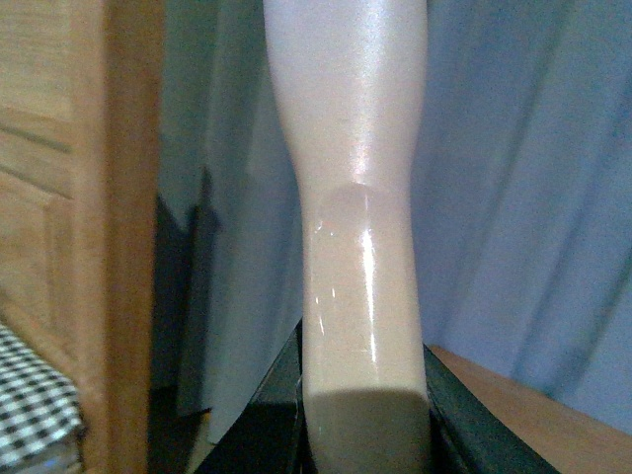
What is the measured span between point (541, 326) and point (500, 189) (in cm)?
22.8

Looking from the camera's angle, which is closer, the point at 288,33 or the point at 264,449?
the point at 264,449

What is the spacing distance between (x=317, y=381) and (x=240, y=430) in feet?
0.051

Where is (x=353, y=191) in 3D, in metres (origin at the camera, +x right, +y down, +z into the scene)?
(0.007, -0.010, 0.078)

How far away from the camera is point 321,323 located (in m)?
0.073

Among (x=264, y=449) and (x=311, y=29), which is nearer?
(x=264, y=449)

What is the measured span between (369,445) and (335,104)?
0.067m

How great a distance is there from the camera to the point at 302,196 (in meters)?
0.086

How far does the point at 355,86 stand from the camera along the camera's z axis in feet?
0.276

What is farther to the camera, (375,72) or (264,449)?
(375,72)

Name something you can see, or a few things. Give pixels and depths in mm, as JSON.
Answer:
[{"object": "hand brush", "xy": [351, 148], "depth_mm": 81}]

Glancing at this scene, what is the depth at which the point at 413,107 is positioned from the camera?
0.290 ft

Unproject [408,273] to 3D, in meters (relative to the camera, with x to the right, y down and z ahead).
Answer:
(0.018, 0.006, 0.077)

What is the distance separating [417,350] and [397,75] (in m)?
0.059

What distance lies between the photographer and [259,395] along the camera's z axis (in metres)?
0.071

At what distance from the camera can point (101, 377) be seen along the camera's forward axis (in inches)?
17.39

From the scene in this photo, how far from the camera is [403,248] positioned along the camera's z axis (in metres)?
0.078

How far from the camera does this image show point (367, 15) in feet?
0.283
